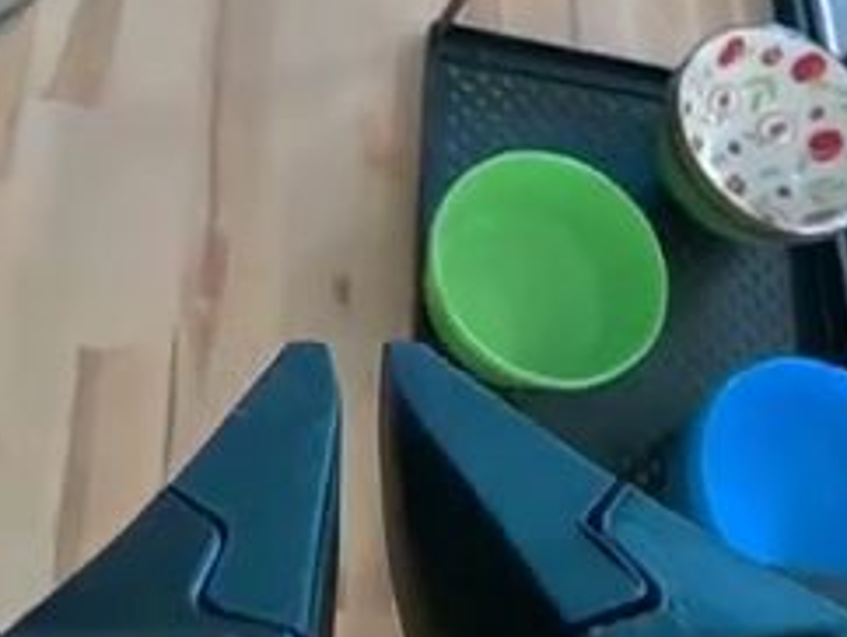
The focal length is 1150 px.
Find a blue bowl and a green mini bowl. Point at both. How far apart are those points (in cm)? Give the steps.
Blue bowl: at (796, 474), depth ≈ 56.6 cm
Green mini bowl: at (547, 271), depth ≈ 59.5 cm
Difference across the image ≈ 15.4 cm
Depth difference = 59.5 - 56.6 = 2.9 cm
Total distance = √(difference across the image² + depth difference²) = √(15.4² + 2.9²) = 15.7 cm
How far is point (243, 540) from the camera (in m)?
0.07
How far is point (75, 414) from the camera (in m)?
0.53
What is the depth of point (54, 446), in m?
0.52
